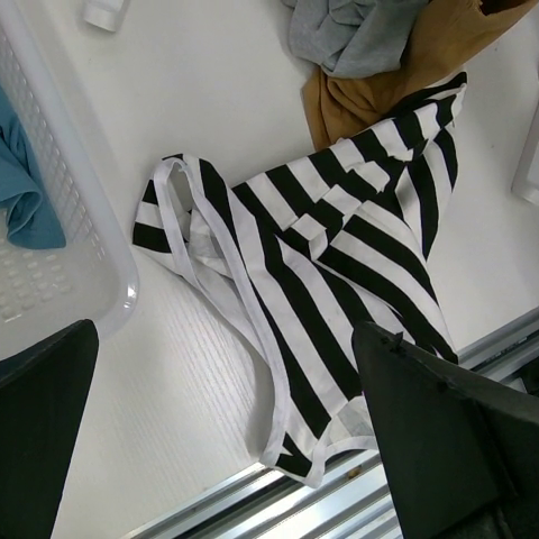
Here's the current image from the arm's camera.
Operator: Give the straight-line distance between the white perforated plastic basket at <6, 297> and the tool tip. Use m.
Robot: Close to 0.274 m.
